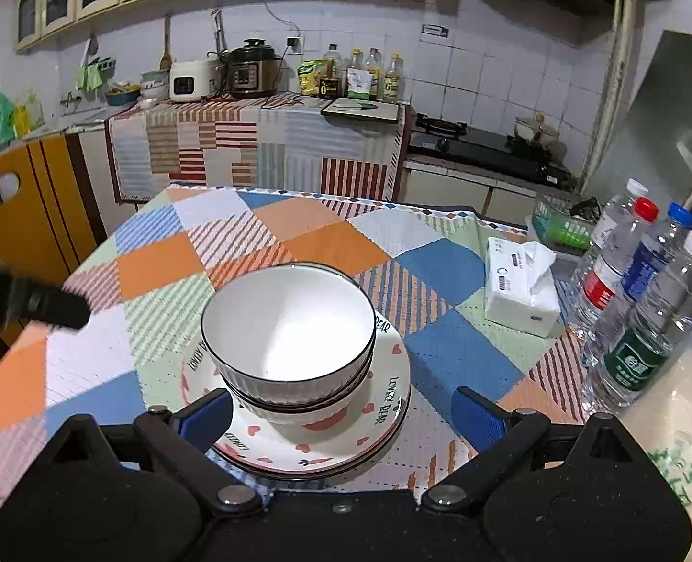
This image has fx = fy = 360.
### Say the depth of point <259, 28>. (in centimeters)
137.0 centimeters

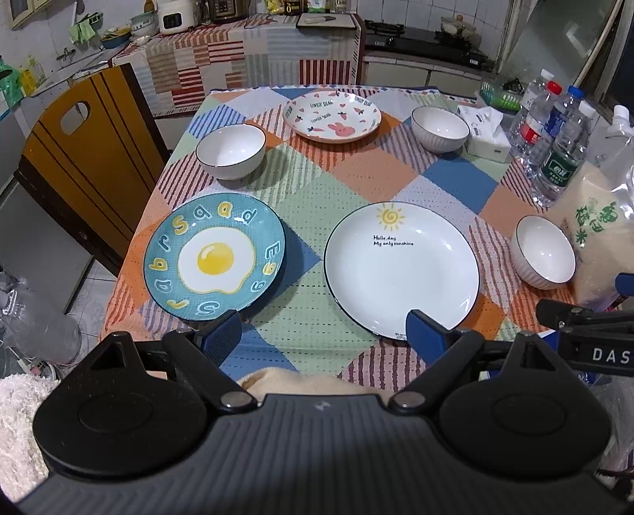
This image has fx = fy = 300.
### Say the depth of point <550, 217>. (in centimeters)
40.4 centimeters

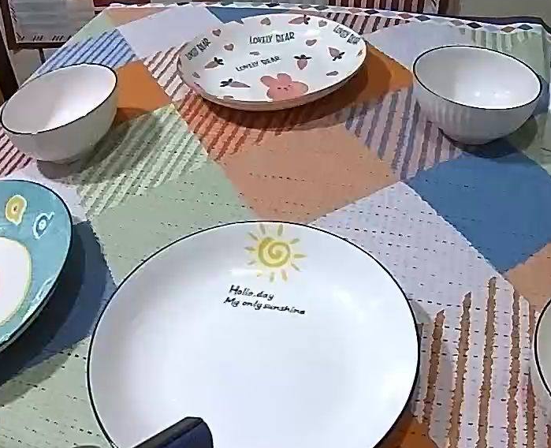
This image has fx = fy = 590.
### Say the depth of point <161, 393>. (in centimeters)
35.0 centimeters

